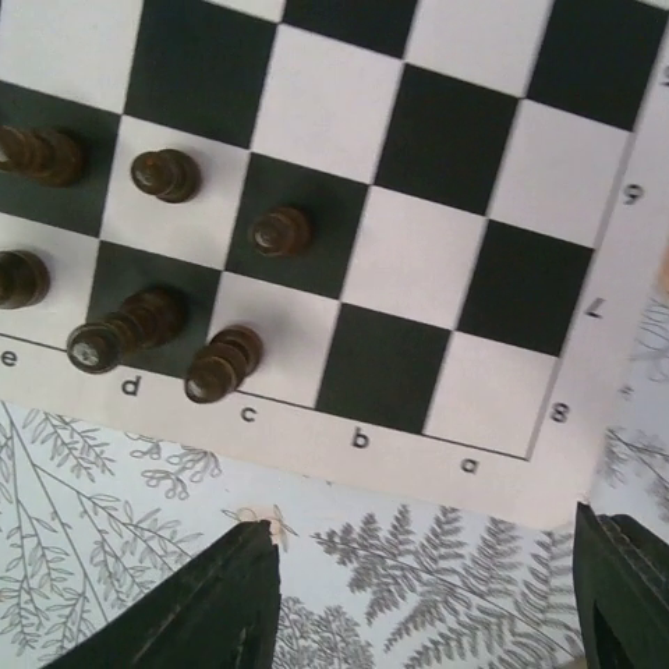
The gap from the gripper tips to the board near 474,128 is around 13.1 centimetres.
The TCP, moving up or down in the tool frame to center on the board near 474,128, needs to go 5.2 centimetres up.
